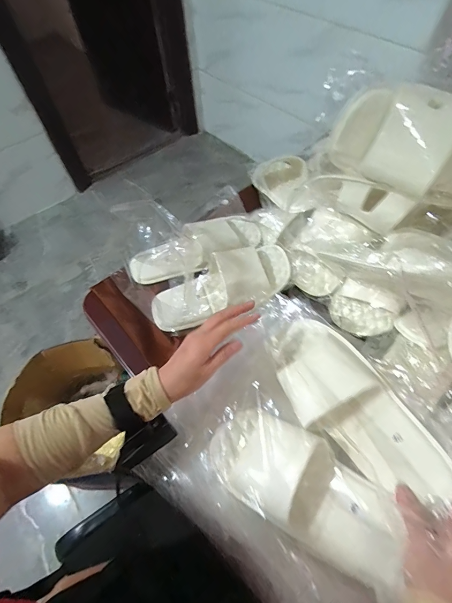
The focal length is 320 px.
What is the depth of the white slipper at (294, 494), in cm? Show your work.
Opposite edges: (211, 438), (402, 580)
Real span parallel to the image plane: about 27.7 cm
Span in pixels = sqrt((402 - 211)^2 + (580 - 438)^2) = 238 px
Distance from the camera = focal length * real span / span in pixels = 320 * 27.7 / 238 = 37.2 cm
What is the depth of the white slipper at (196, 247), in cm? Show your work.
Opposite edges: (131, 277), (236, 224)
Real span parallel to the image plane: about 22.1 cm
Span in pixels = sqrt((236 - 131)^2 + (277 - 224)^2) = 118 px
Distance from the camera = focal length * real span / span in pixels = 320 * 22.1 / 118 = 59.9 cm
